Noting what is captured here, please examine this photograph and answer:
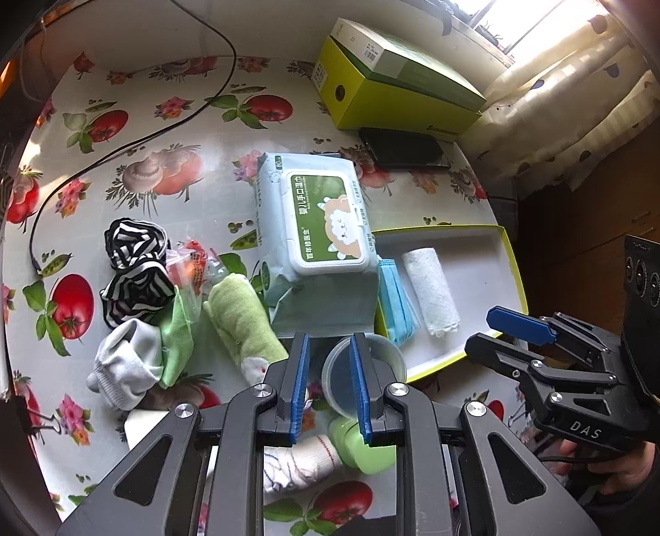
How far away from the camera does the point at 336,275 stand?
19.6cm

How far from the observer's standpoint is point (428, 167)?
0.37 metres

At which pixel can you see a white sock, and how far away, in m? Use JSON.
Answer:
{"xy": [299, 459], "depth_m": 0.166}

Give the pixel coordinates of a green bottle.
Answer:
[362, 446]

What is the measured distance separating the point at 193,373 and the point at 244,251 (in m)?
0.13

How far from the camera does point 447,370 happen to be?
27.8 cm

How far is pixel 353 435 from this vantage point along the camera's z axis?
0.17 m

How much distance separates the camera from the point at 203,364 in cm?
19.7

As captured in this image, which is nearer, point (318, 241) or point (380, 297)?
point (318, 241)

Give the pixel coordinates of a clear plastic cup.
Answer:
(340,377)

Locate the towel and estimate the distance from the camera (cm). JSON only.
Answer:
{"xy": [431, 292], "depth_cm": 26.8}

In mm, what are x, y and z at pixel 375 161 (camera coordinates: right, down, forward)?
(63, -149, 333)

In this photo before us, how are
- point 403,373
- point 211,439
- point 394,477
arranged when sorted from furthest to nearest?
1. point 394,477
2. point 403,373
3. point 211,439

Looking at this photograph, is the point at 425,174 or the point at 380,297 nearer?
the point at 380,297

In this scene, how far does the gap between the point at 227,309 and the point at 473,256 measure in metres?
0.34

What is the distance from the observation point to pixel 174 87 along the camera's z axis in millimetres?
269

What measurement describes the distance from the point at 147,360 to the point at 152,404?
0.182ft

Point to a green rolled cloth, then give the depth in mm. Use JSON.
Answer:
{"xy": [241, 317], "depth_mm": 172}

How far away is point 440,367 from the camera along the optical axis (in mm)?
236

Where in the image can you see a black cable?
(166,129)

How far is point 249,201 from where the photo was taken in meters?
0.26

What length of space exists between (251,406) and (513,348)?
14.1cm

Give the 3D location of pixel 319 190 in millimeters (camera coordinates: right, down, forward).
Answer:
(-8, -65, 210)
